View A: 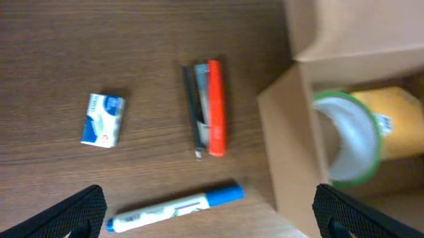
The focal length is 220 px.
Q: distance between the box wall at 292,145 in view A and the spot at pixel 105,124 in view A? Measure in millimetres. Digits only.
182
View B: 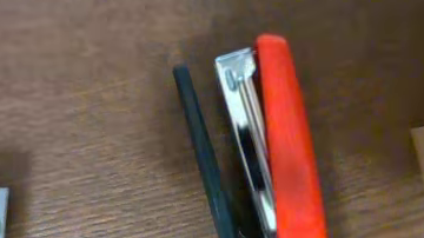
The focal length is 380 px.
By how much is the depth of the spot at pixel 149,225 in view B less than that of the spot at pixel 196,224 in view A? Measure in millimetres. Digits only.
86
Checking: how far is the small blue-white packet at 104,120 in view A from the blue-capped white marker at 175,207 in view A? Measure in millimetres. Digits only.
115
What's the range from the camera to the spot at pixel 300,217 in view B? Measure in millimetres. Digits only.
119
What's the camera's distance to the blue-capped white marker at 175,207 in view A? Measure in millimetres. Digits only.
214
